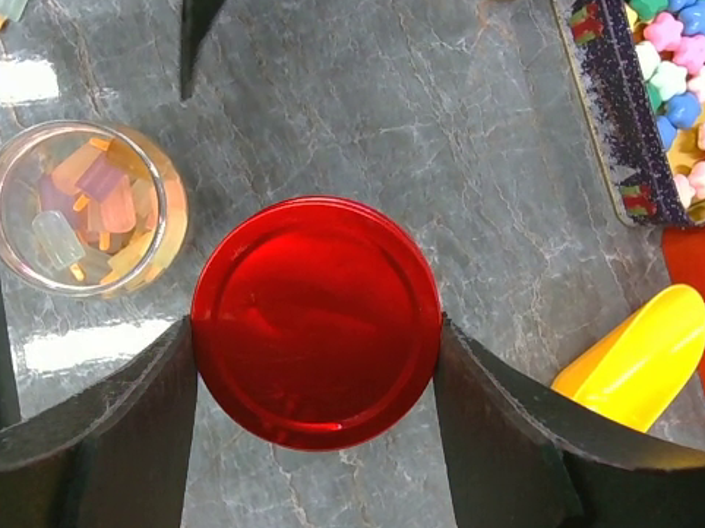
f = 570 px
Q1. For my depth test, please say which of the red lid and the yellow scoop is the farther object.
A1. The yellow scoop.

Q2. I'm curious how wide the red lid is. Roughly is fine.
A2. 63mm.

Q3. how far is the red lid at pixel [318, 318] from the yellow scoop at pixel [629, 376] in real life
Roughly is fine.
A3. 258mm.

